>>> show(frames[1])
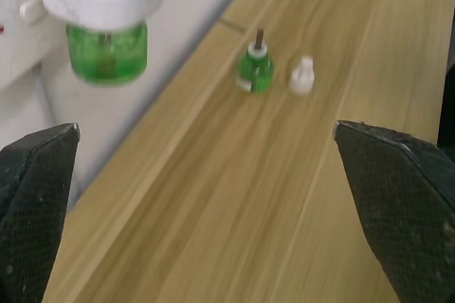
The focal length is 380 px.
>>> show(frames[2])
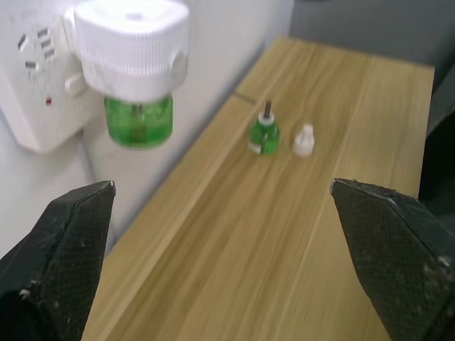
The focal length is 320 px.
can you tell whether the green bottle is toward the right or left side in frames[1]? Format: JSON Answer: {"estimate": "left"}
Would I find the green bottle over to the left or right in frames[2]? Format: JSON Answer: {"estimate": "left"}
